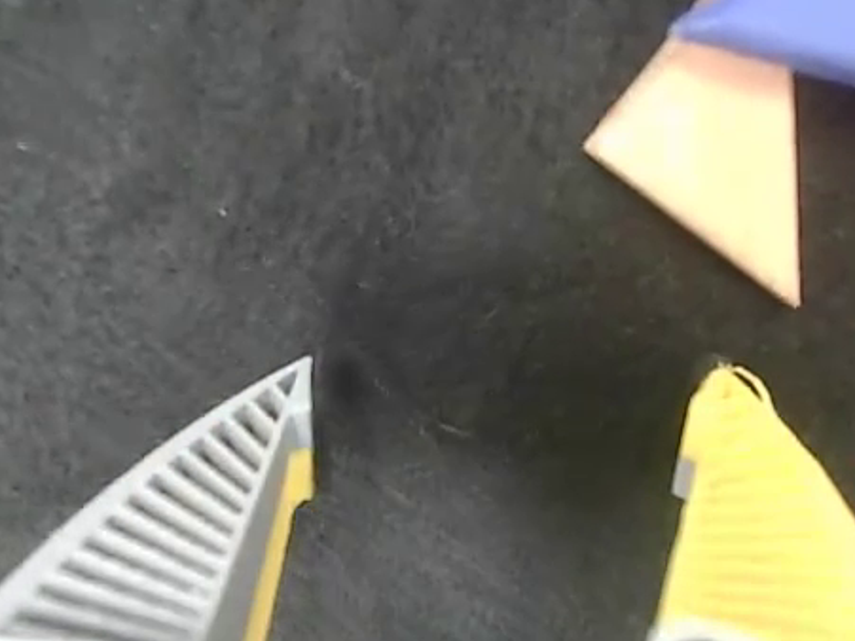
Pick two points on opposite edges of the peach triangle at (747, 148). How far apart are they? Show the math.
Actual span ≈ 2.2 cm
Opposite edges: (687, 229), (791, 91)
Apparent span = √((791 - 687)² + (229 - 91)²) = 173 px
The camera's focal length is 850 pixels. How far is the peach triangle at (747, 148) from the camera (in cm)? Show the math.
Distance = focal length × actual span / apparent span = 850 × 2.2 / 173 = 10.8 cm
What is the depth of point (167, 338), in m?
0.131
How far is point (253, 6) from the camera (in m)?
0.116
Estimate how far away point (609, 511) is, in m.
0.137
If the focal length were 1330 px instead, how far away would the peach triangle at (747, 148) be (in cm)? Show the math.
Distance = focal length × actual span / apparent span = 1330 × 2.2 / 173 = 16.9 cm
